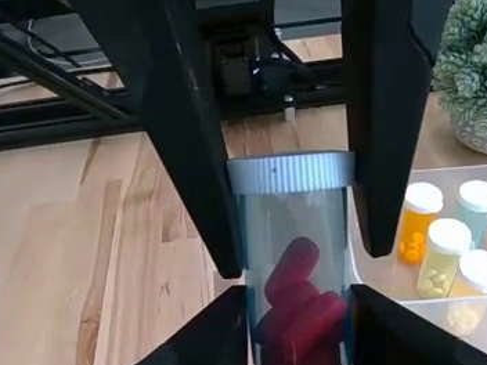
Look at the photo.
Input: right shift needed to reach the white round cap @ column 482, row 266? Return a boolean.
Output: true
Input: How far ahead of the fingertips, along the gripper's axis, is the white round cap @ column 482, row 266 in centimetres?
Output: 14.4 cm
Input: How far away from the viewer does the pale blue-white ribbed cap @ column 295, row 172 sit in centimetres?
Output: 8.3 cm
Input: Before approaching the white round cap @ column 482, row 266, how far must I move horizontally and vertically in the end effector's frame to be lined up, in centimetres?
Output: right: 11.9 cm and down: 6.1 cm
